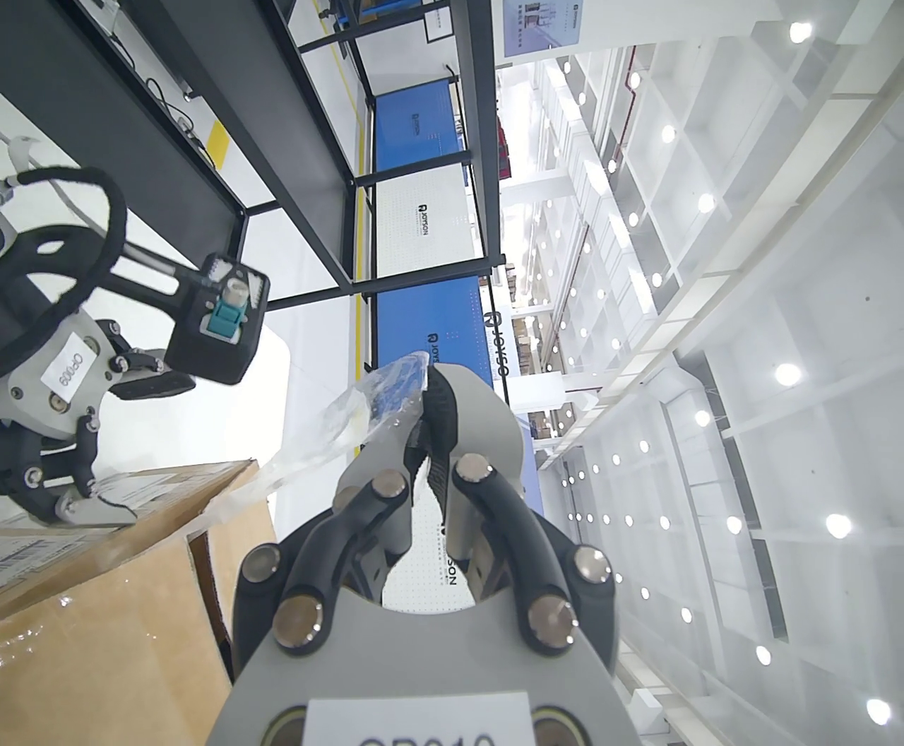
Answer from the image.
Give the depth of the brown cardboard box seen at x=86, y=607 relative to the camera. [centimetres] ~16.7 cm
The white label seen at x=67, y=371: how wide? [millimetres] ~17 mm
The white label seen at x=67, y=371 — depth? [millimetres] ~171 mm
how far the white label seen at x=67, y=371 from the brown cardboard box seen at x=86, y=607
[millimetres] ~119 mm
